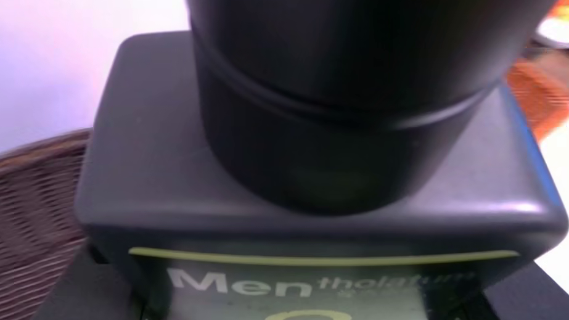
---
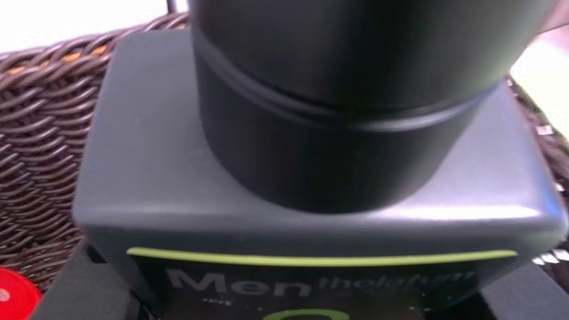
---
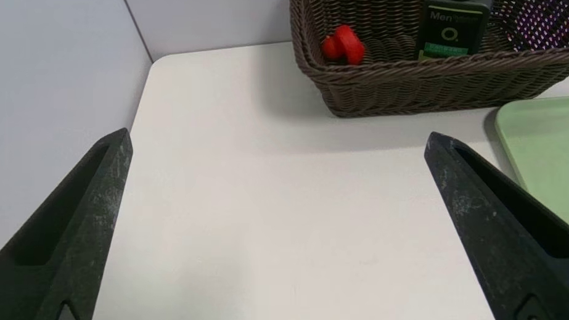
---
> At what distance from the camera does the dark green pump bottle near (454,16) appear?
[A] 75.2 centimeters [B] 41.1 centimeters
B
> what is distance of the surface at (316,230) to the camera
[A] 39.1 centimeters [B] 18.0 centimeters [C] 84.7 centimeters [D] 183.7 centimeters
A
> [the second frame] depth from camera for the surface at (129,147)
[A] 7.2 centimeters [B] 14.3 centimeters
A
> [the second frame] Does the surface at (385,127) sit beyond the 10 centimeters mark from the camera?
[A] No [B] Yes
A
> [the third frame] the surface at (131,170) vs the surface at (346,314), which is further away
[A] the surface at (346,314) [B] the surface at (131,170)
B
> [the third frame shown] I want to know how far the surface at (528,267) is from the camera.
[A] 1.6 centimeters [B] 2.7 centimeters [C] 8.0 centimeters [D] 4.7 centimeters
C
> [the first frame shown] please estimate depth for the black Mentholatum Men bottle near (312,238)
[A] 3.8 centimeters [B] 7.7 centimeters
B
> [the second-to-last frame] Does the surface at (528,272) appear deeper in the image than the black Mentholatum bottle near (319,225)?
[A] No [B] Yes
B
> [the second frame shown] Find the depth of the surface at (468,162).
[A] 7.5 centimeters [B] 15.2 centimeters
A
